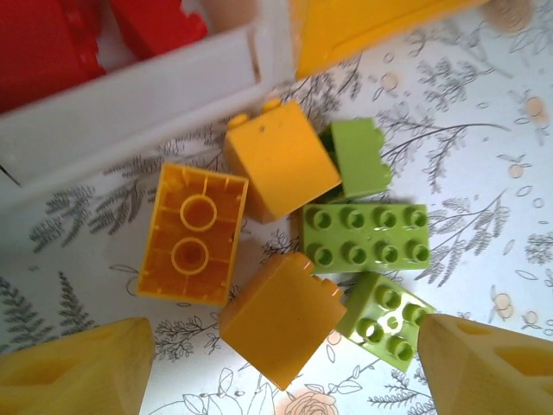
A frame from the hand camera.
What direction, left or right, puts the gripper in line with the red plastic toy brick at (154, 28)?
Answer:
Left.
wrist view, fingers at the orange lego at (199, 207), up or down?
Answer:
Up.
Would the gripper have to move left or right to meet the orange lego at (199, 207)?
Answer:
Left.
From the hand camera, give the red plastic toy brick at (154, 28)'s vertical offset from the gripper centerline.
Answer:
0.078 meters up.
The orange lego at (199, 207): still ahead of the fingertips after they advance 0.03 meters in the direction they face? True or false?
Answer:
True.
